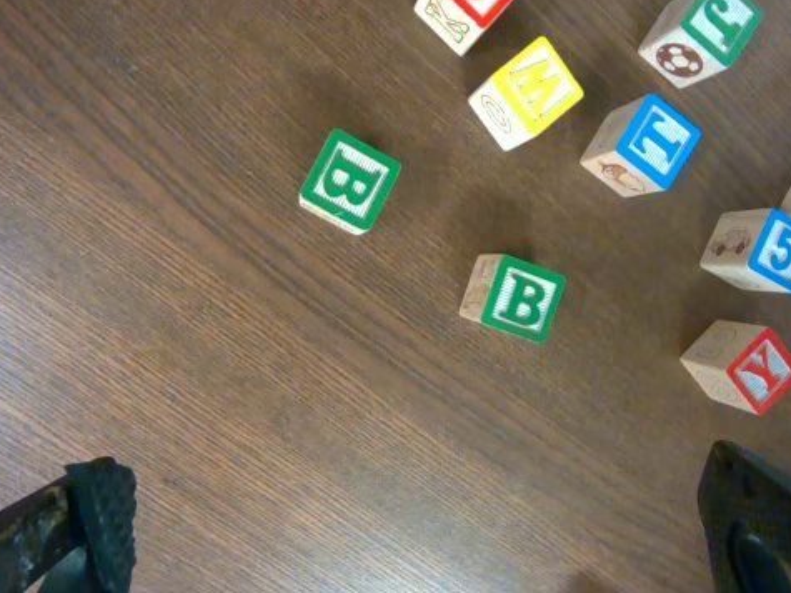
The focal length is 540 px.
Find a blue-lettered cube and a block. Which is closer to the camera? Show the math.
Blue-lettered cube: at (760, 252), depth ≈ 23.8 cm
Block: at (530, 92), depth ≈ 21.6 cm
Compare the depths: 21.6 < 23.8
Closer: block
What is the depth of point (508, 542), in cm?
25.9
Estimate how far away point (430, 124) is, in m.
0.241
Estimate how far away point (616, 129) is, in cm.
23.4
